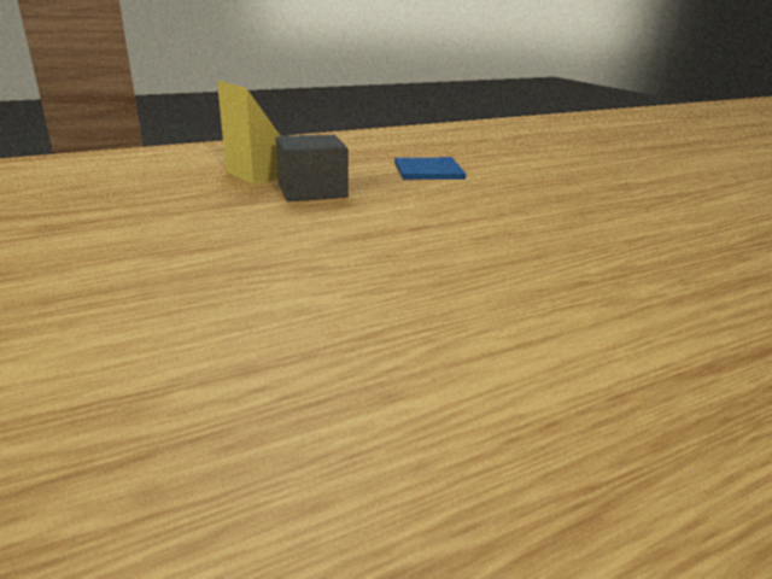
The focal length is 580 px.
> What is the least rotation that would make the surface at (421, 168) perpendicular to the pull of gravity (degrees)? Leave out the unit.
1
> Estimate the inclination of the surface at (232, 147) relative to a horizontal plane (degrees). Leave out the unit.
90
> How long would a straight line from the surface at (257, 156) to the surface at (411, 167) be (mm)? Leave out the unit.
127
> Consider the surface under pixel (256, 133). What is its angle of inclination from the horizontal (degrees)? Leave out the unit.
89
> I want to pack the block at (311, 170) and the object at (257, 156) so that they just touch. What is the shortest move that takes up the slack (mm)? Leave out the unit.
12
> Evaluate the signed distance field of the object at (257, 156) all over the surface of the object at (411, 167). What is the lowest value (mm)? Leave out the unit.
76
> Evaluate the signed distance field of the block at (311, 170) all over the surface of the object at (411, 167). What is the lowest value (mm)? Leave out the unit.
54
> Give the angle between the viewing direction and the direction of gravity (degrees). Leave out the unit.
63
